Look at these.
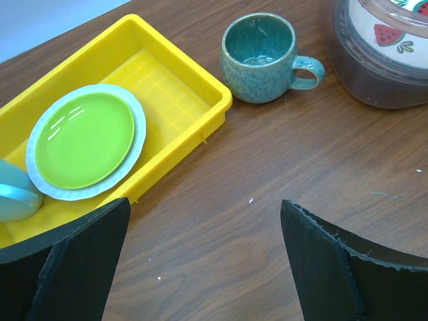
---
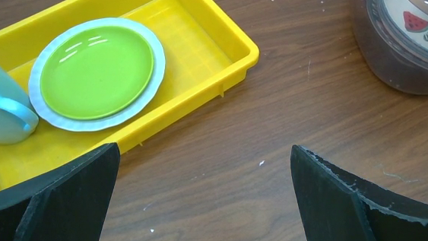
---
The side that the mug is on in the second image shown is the left.
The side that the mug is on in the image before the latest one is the left.
